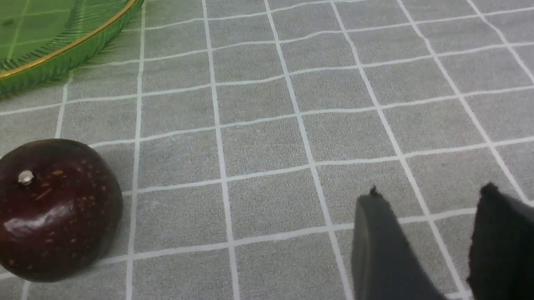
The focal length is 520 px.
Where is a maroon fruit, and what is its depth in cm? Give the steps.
Position in the image: (51, 206)
Endpoints: (18, 147), (80, 270)
Span in the image = √((80 − 18)² + (270 − 147)²) = 138 px
Actual span ≈ 6.4 cm
Distance from the camera = focal length × actual span / span in the image = 520 × 6.4 / 138 = 24.1 cm
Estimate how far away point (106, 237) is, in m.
0.239
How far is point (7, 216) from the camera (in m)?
0.221
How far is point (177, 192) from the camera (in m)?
0.280
